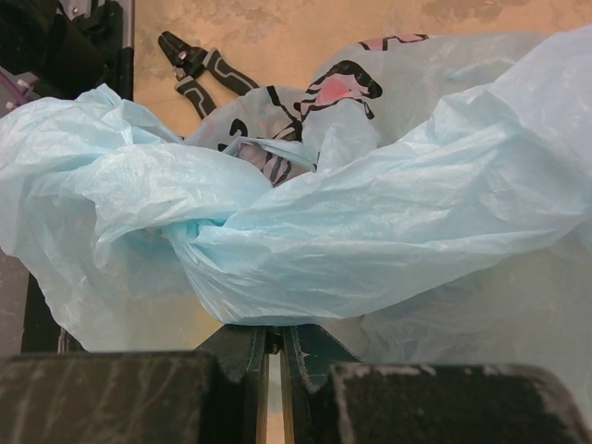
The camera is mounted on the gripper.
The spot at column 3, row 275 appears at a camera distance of thirty-eight centimetres.
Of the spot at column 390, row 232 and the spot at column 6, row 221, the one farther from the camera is the spot at column 6, row 221.
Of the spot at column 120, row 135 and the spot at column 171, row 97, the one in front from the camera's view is the spot at column 120, row 135.
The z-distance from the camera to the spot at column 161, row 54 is forty-one centimetres.
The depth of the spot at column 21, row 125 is eleven centimetres.
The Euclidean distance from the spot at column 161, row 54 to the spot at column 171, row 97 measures six centimetres.
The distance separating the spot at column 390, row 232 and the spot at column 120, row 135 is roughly eight centimetres.
